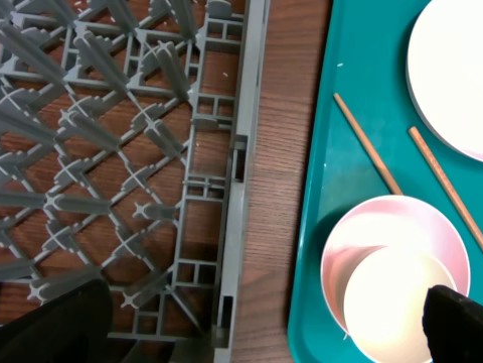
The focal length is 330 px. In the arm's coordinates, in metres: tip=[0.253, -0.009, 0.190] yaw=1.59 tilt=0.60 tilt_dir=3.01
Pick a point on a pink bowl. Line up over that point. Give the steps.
Pink bowl: at (392, 220)
Going straight down, the gripper lands at: (245, 250)
Offset right in the picture ~ 0.123 m
Offset up in the picture ~ 0.028 m
Picture right, in the arm's axes = (cos(yaw), sin(yaw)) = (cos(1.59), sin(1.59)) = (-0.019, 1.000)
Picture up, in the arm's axes = (-sin(yaw), cos(yaw)) = (-1.000, -0.019)
Move = offset right * picture right + offset up * picture up = 0.123 * (-0.019, 1.000) + 0.028 * (-1.000, -0.019) = (-0.030, 0.122) m
Goal = tip + move = (0.253, -0.009) + (-0.030, 0.122) = (0.223, 0.113) m
Length of the move = sqrt((-0.030)**2 + 0.122**2) = 0.126 m
Already lined up (within 0.02 m)? 0.126 >= 0.02, so no
